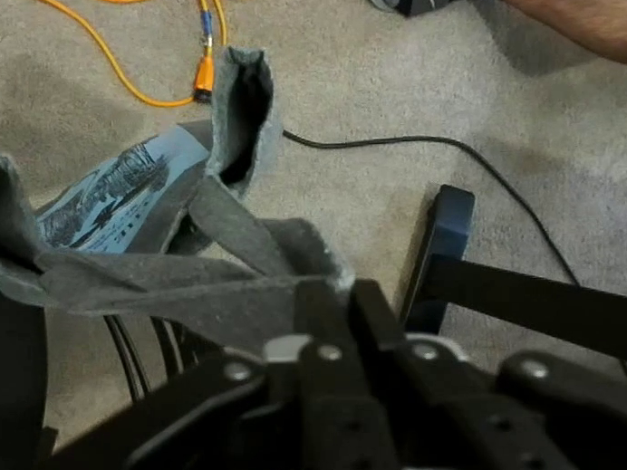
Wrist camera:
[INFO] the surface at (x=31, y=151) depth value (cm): 111
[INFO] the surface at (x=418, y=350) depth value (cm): 13
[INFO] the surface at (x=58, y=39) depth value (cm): 111
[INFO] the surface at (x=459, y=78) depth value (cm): 141
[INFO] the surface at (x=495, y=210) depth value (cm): 148
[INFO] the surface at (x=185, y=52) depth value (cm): 119
